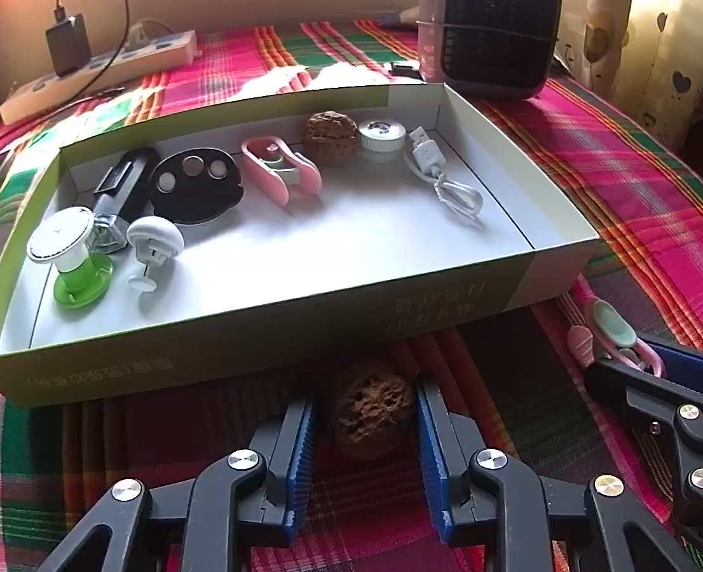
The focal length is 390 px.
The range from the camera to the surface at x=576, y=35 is 38 cm.
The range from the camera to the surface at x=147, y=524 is 6 cm.
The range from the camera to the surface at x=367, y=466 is 11 cm.
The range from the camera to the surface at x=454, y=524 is 6 cm.
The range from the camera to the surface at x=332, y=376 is 12 cm.
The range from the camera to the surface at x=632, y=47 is 53 cm.
